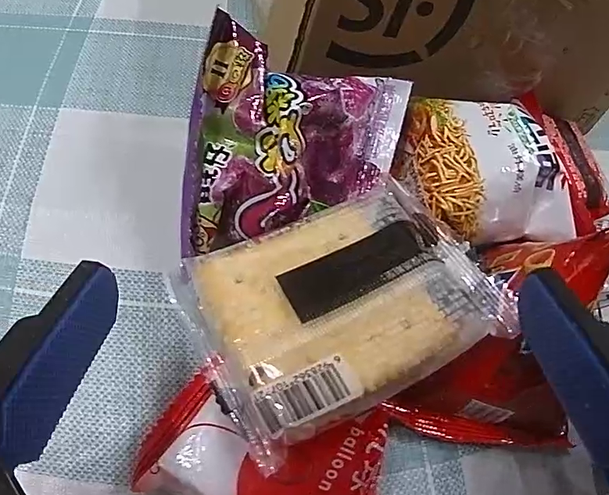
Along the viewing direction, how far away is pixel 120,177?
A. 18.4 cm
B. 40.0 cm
A. 18.4 cm
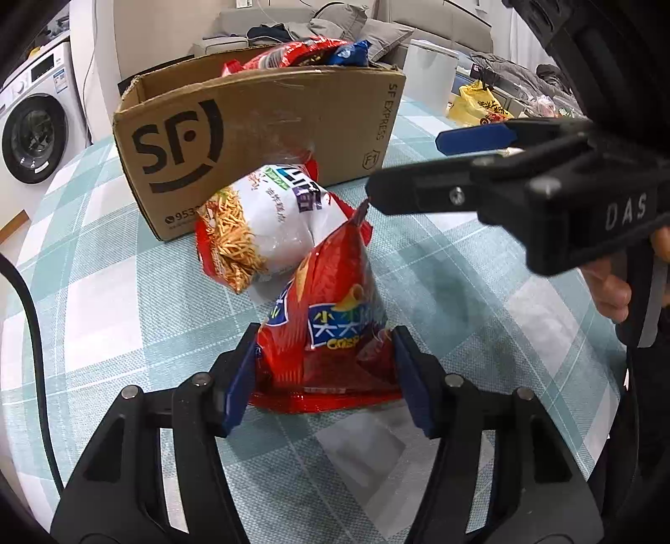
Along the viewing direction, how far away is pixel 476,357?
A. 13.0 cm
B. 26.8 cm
A. 13.0 cm
